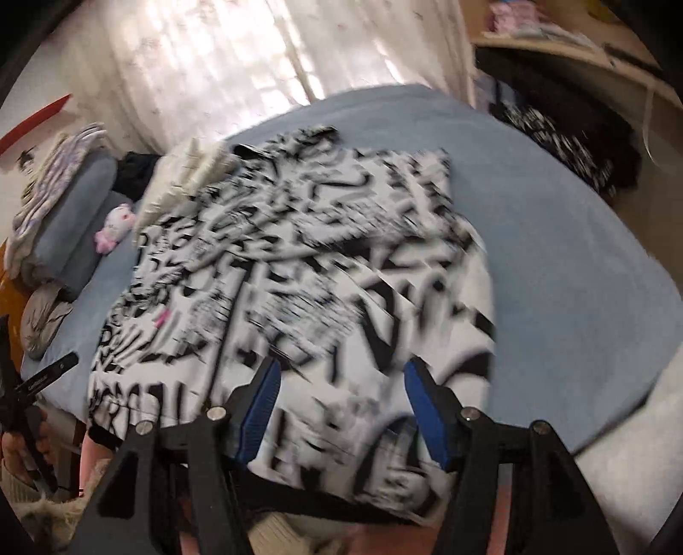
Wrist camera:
Check whether the distance from the camera to the spot at pixel (267,410) is below 59 millimetres.

No

How do the hoodie seen at (341,255) and the spot at pixel (358,430) compare, which is closer to the camera? Reply in plain English.

Depth-wise, of the hoodie seen at (341,255) and the spot at pixel (358,430), the nearer is the spot at pixel (358,430).

How far are the spot at pixel (338,455) and the spot at pixel (267,410) from each other? Reply in plain English.

In the real scene, the spot at pixel (338,455) and the spot at pixel (267,410) are separated by 77 millimetres, point to point.

